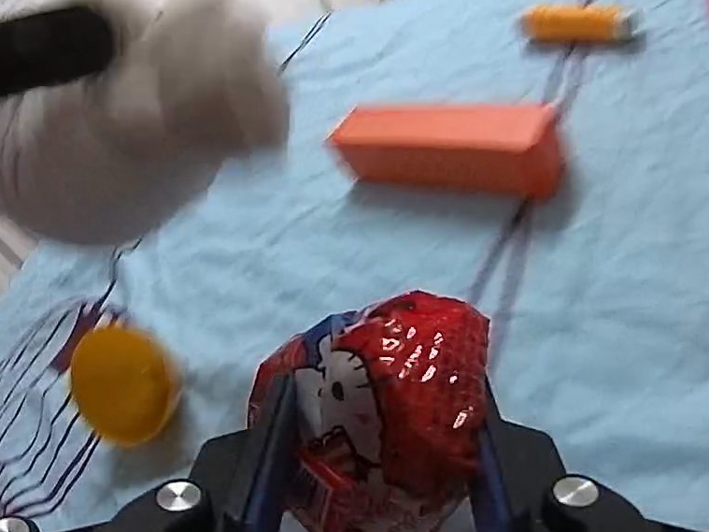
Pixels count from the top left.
Is the long orange box at (x=499, y=150) narrow enough to fit between fingers with a 2 cm opening?
A: No
B: Yes
-> A
which way should the long orange box at (x=499, y=150) move sideways to be horizontally centered in the image? select one please.
A: left
B: right
-> A
